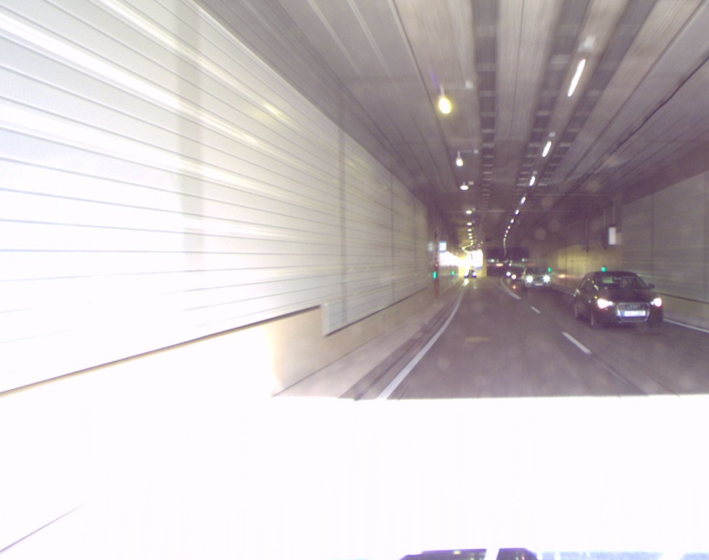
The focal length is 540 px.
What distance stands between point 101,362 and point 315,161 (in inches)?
204

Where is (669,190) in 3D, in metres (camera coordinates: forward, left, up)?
(15.63, -10.16, 2.94)

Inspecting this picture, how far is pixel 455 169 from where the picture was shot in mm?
18140

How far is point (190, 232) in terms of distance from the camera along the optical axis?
5433 millimetres

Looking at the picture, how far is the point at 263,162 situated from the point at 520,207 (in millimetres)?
24444

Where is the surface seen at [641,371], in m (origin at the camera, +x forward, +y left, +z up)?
(7.66, -4.46, -1.44)

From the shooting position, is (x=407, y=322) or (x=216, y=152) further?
(x=407, y=322)

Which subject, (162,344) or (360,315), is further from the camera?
(360,315)

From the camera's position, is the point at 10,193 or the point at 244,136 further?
the point at 244,136

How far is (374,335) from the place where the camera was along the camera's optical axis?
12.6 metres

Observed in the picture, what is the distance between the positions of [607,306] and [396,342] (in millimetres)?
5260

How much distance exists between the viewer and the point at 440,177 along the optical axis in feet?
63.1

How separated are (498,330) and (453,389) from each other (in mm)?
7041

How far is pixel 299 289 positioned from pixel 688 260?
12059 mm

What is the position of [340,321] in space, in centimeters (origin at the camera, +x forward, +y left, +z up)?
(997, 15, -73)

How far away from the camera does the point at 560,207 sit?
28.5 metres

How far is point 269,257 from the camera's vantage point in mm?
7071

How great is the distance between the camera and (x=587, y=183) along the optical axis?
19281 millimetres

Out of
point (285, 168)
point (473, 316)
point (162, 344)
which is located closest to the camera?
point (162, 344)

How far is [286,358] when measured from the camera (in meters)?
7.63

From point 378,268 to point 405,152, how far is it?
13.4 ft

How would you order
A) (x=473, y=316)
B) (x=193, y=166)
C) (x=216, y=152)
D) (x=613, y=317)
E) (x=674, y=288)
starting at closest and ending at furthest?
(x=193, y=166) → (x=216, y=152) → (x=613, y=317) → (x=674, y=288) → (x=473, y=316)

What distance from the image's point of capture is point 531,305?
2232 cm
